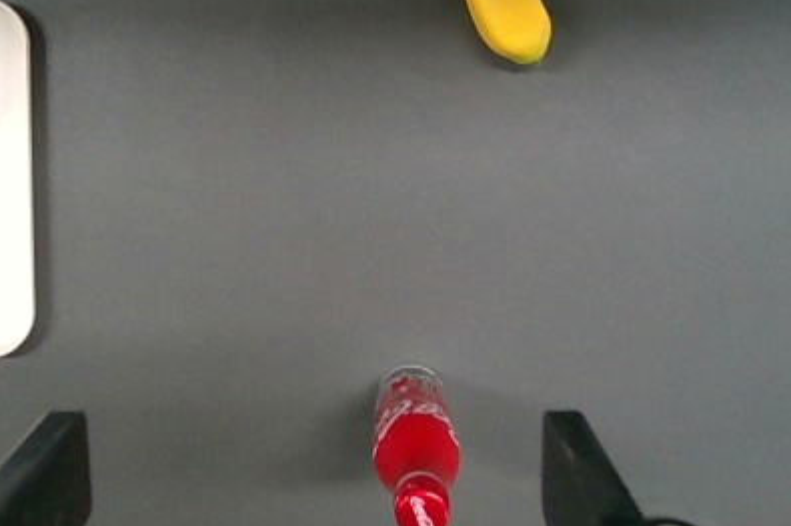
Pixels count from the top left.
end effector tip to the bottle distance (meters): 0.293
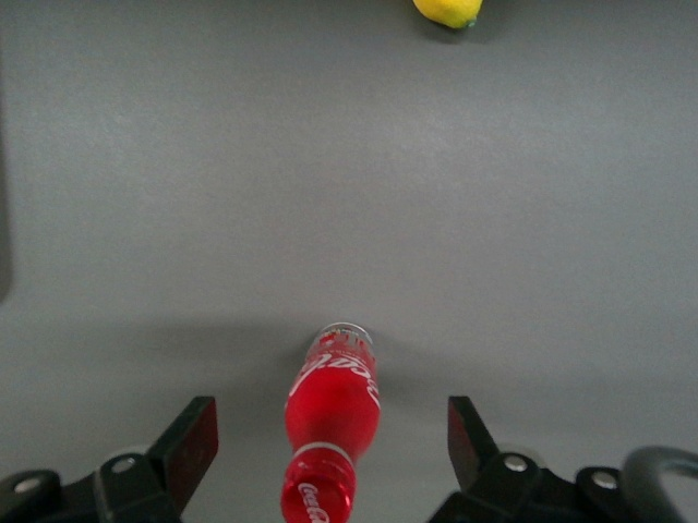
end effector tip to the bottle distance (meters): 0.037
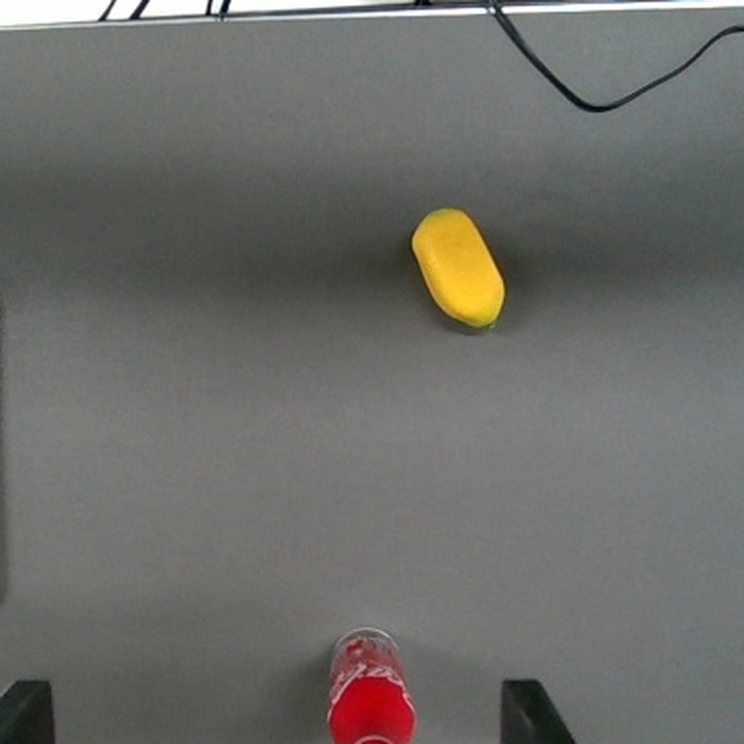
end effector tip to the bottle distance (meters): 0.280
